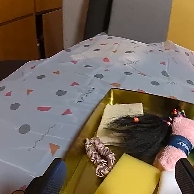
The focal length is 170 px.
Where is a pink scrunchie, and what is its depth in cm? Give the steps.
Pixel: (99, 155)
Endpoints: (90, 160), (111, 150)
Span in the image = sqrt((111 - 90)**2 + (160 - 150)**2) = 23 px
True span ~ 3.9 cm
Depth = focal length * true span / span in the image = 170 * 3.9 / 23 = 28.8 cm
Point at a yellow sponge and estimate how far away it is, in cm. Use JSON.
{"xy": [124, 192], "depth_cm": 20.9}
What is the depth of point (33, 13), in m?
0.88
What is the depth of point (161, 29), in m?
0.92
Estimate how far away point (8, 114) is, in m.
0.36
